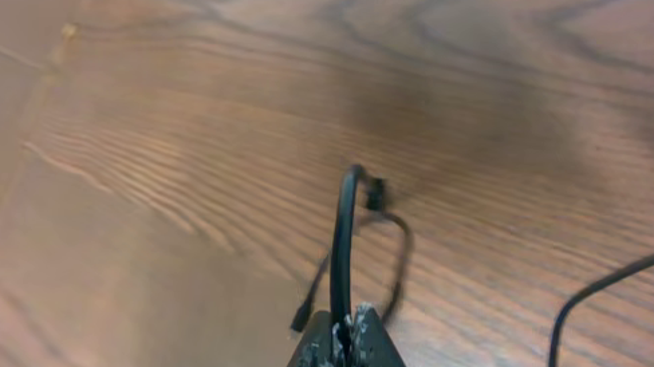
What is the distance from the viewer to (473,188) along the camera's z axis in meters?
0.311

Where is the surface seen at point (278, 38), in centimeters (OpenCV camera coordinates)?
(-5.1, -15.2, 46.0)

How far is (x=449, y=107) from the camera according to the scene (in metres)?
0.338

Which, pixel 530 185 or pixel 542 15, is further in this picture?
pixel 542 15

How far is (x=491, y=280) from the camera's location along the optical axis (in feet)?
0.941

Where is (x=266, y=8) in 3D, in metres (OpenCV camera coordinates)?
(-0.066, -0.192, 0.484)

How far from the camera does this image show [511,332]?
27.2 cm

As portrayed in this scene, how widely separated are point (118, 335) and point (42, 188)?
0.295 metres

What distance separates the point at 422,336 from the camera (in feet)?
0.981

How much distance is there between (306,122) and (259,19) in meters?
0.155

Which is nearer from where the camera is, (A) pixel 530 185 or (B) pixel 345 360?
(B) pixel 345 360

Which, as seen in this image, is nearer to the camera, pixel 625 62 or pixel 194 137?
pixel 625 62

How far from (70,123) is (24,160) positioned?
118mm

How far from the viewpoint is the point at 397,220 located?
1.096 feet

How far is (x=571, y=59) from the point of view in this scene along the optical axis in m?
0.301

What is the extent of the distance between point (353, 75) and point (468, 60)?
0.103m

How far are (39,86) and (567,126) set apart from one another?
76.4 cm

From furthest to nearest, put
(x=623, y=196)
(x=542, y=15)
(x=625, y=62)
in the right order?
(x=542, y=15)
(x=625, y=62)
(x=623, y=196)

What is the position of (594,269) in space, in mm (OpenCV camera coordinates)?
(163, 53, 258)

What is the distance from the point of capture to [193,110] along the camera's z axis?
1.641 feet

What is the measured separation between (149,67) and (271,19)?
0.644ft

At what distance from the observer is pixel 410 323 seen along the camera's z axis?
30.6 cm

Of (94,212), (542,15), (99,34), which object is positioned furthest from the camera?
(99,34)
